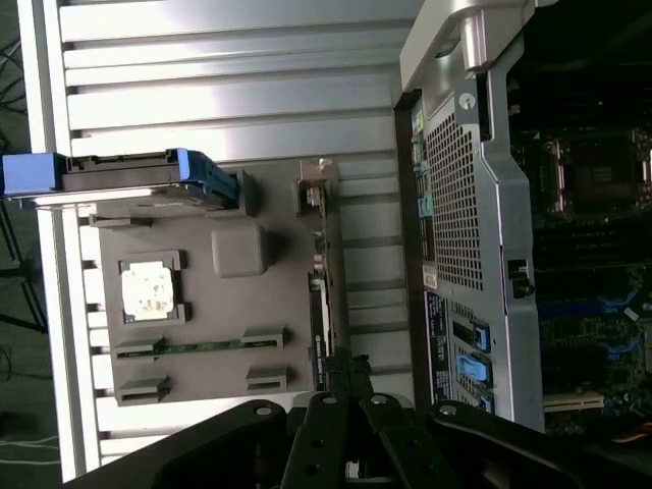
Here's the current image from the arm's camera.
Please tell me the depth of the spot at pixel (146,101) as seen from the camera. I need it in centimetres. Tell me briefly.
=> I'd estimate 36.4 centimeters.
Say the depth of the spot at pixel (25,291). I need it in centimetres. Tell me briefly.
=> 116.3 centimeters or so.
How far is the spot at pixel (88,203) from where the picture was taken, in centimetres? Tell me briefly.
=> Maybe 22.4 centimeters.
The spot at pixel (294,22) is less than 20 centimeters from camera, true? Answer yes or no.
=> No
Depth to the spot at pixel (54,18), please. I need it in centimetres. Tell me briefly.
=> 36.2 centimeters or so.
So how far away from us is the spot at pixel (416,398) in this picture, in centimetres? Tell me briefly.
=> Close to 36.0 centimeters.
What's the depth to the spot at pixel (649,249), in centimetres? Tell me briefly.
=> Depth: 35.3 centimeters.
